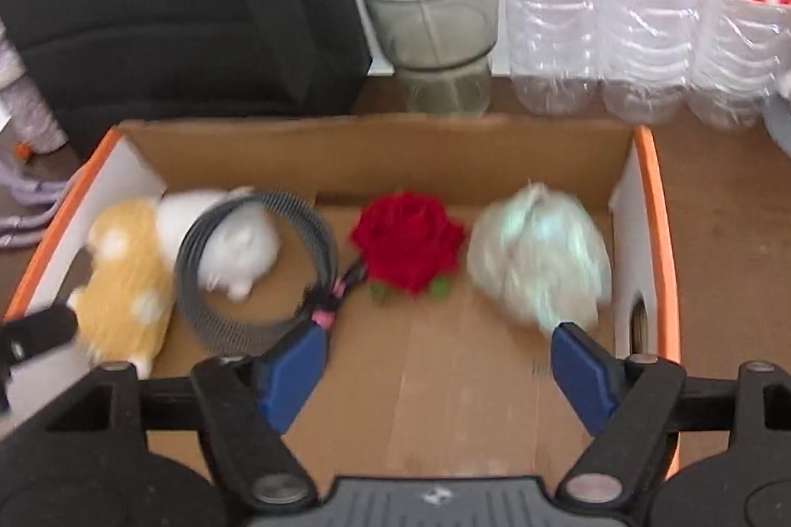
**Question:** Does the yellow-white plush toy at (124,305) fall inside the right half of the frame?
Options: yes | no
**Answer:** no

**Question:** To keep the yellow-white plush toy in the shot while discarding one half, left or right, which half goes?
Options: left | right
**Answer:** right

